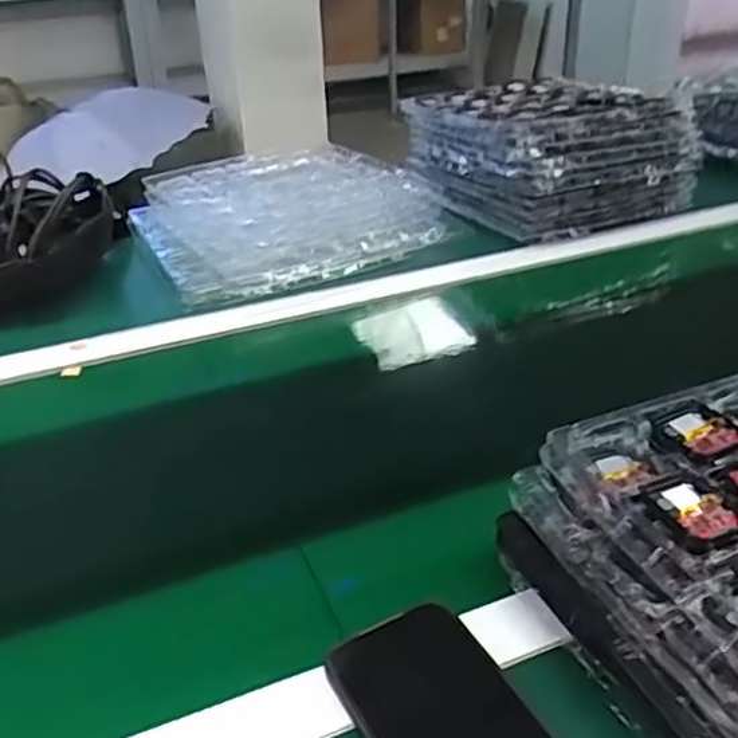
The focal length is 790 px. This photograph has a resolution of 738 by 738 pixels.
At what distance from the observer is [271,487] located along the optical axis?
112.2 centimetres

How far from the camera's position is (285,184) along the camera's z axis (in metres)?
1.018

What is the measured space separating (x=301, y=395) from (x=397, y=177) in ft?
1.062

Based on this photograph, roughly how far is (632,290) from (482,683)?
32.17 inches

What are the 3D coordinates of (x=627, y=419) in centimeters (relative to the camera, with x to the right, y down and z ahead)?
(14.9, 2.9, 45.6)

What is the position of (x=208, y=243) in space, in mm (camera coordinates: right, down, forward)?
(-176, -137, 863)

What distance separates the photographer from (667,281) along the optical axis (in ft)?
3.543

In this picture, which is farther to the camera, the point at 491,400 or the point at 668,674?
the point at 491,400

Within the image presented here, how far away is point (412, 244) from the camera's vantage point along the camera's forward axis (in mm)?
896

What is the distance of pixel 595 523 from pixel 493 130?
64.4 cm

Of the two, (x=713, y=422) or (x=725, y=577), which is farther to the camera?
(x=713, y=422)

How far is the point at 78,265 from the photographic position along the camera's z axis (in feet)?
3.009

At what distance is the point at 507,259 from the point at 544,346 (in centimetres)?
12.1

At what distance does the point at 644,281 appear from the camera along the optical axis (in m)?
1.100

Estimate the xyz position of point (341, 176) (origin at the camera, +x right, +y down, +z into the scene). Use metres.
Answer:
(-0.036, -0.249, 1.020)

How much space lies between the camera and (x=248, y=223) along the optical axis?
33.65 inches

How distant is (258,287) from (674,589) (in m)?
0.549

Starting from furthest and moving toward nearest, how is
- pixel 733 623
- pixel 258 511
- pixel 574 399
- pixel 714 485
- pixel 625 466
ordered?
pixel 258 511, pixel 574 399, pixel 625 466, pixel 714 485, pixel 733 623

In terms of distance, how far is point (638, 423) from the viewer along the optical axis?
1.494 ft

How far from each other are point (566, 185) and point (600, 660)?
65.0cm

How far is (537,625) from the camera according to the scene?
1.472ft

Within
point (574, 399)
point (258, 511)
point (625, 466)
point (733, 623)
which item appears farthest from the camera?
point (258, 511)

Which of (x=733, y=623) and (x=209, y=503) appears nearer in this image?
(x=733, y=623)
